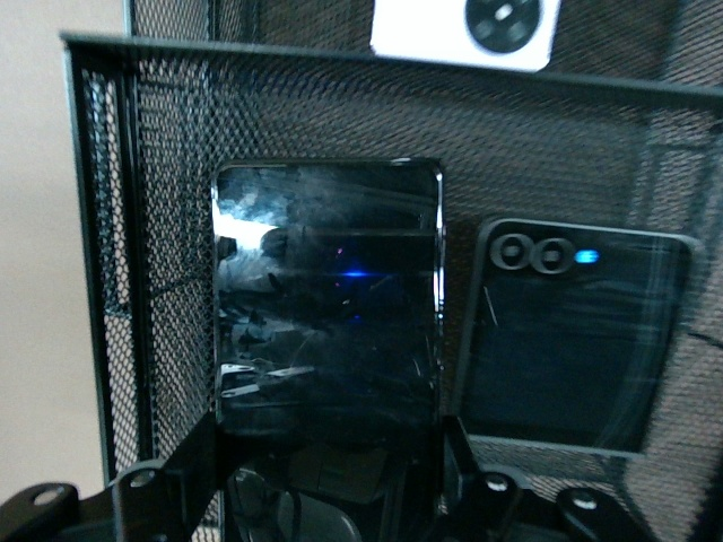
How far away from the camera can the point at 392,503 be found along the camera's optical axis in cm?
14.5

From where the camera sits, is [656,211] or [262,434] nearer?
[262,434]

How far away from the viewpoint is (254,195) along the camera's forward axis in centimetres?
13.4

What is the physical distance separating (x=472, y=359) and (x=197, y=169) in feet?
0.473

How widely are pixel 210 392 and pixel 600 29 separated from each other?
30.7 centimetres

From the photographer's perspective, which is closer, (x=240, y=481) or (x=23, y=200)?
(x=240, y=481)

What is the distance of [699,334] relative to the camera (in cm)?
19.3

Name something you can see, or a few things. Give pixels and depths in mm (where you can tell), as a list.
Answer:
- small squarish black phone [571,333]: 149 mm
- long black glass slab phone [328,294]

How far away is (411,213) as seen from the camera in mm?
131

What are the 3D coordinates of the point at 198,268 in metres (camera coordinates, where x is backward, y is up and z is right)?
(-0.212, 0.002, -0.081)

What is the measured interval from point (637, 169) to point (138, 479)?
29.2cm

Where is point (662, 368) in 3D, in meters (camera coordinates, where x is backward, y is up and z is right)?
(-0.152, -0.034, 0.104)

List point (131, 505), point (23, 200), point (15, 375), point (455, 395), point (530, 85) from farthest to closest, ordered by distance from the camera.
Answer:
point (15, 375) > point (23, 200) > point (455, 395) > point (530, 85) > point (131, 505)

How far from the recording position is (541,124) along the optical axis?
0.856 feet

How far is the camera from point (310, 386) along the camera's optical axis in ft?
0.465

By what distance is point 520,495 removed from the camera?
0.351 ft

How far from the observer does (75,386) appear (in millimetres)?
327

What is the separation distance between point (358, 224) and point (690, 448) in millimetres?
200
